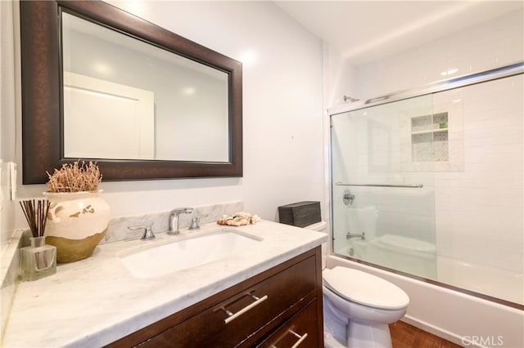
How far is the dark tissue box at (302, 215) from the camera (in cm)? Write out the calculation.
Edges: (278, 217), (321, 213)
Real size ≈ 29.4 cm
Size in the image = √((321 - 278)² + (217 - 213)²) = 43 px
Focal length ≈ 230 px
Depth = focal length × real size / size in the image = 230 × 29.4 / 43 = 157.3 cm
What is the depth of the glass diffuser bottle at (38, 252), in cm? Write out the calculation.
Edges: (38, 199), (37, 279)
Real size ≈ 21.7 cm
Size in the image = √((38 - 37)² + (279 - 199)²) = 80 px
Depth = focal length × real size / size in the image = 230 × 21.7 / 80 = 62.4 cm
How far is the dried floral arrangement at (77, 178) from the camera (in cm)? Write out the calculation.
Edges: (47, 178), (102, 175)
Real size ≈ 17.4 cm
Size in the image = √((102 - 47)² + (178 - 175)²) = 55 px
Depth = focal length × real size / size in the image = 230 × 17.4 / 55 = 72.8 cm
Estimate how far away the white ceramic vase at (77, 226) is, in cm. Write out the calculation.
Edges: (76, 192), (76, 261)
Real size ≈ 20.8 cm
Size in the image = 261 - 192 = 69 px
Depth = focal length × real size / size in the image = 230 × 20.8 / 69 = 69.3 cm
